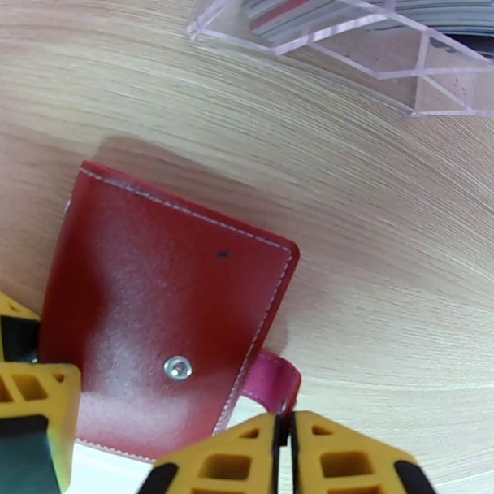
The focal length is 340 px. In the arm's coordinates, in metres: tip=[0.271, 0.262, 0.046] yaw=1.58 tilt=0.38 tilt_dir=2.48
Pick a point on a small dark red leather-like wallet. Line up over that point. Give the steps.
Small dark red leather-like wallet: pixel (165, 288)
Where the gripper would land: (268, 375)
Offset right in the picture ≈ -0.032 m
Offset up in the picture ≈ 0.037 m
Picture right, in the arm's axes = (cos(yaw), sin(yaw)) = (cos(1.58), sin(1.58)) = (-0.009, 1.000)
Picture up, in the arm's axes = (-sin(yaw), cos(yaw)) = (-1.000, -0.009)
Move = offset right * picture right + offset up * picture up = -0.032 * (-0.009, 1.000) + 0.037 * (-1.000, -0.009) = (-0.037, -0.032) m
Goal = tip + move = (0.271, 0.262) + (-0.037, -0.032) = (0.234, 0.230) m
Distance to move = sqrt((-0.037)^2 + (-0.032)^2) = 0.049 m
Lined up before moving (within 0.02 m)? 0.049 >= 0.02, so no
